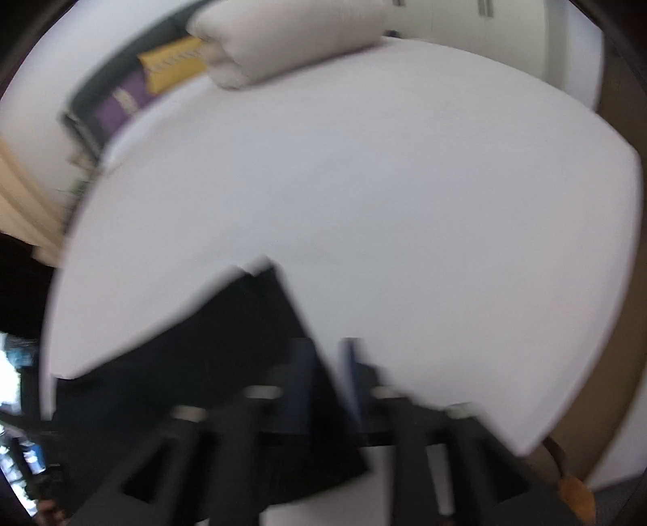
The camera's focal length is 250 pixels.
Can you tell how far the spot at (262, 103) is from the camera?
537 mm

What depth would a depth sensor at the camera report for the spot at (512, 286)?
176 mm

From the camera, how far is the spot at (530, 249)?
184 mm

I want to know how far the spot at (157, 453) is from the camera.
53 mm

Find the distance between the spot at (433, 250) and the camera.
212 mm

which is deeper the spot at (177, 303) or the spot at (159, 161)
The spot at (159, 161)

